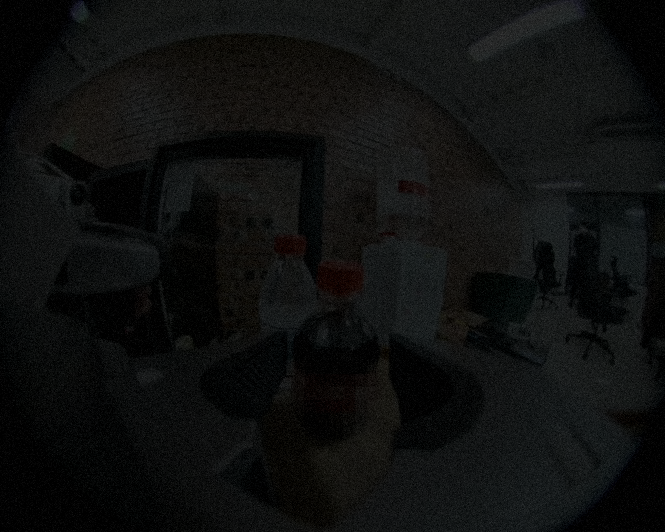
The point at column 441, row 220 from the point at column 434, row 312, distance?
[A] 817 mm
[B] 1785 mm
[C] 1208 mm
A
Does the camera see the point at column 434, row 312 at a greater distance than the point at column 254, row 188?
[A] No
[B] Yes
B
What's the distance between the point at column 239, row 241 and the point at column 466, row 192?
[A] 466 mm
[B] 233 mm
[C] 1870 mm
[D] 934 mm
C
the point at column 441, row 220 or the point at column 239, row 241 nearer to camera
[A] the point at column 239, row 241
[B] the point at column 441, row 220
A
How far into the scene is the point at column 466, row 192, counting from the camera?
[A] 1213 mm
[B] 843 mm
A
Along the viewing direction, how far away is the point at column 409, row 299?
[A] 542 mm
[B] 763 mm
A
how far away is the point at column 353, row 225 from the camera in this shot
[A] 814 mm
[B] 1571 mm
A
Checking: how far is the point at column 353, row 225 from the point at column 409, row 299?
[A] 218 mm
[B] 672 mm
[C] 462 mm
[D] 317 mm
C
